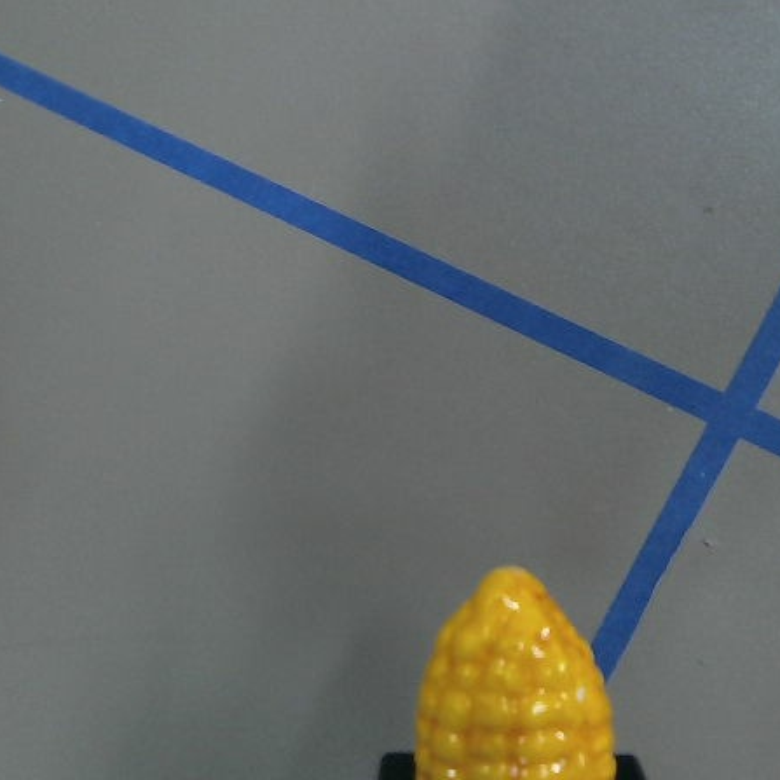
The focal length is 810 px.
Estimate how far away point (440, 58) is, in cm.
24.6
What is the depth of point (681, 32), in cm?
23.4
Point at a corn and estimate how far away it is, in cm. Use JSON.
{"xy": [513, 700], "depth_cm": 14.4}
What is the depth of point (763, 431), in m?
0.241
